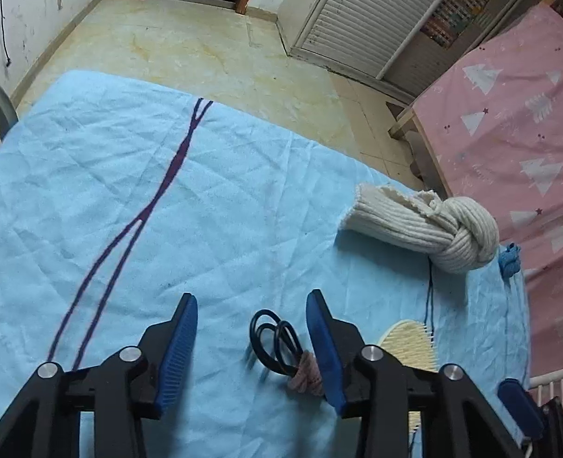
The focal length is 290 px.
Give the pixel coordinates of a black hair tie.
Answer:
[274, 343]

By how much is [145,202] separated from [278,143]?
0.10m

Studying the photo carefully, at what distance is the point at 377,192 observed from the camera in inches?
7.11

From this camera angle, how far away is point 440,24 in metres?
1.46

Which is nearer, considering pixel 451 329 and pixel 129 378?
pixel 129 378

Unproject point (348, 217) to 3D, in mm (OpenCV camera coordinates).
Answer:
(39, -7, 161)

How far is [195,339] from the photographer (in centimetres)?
11.5

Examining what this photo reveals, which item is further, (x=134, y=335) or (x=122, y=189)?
(x=122, y=189)

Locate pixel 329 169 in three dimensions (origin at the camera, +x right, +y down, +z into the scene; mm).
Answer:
(34, -42, 198)

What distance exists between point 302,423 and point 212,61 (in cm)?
167.0

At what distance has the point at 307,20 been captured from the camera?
1.46 meters

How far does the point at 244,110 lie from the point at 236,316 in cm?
131.9

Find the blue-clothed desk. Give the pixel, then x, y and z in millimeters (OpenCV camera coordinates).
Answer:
(119, 174), at (-84, -29, 130)

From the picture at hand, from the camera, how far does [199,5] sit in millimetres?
1656

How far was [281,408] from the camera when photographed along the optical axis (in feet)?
0.39

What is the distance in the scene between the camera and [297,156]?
0.19 metres

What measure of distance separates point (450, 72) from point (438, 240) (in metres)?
1.67

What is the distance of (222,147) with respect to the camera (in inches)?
6.54

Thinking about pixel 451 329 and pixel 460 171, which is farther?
pixel 460 171
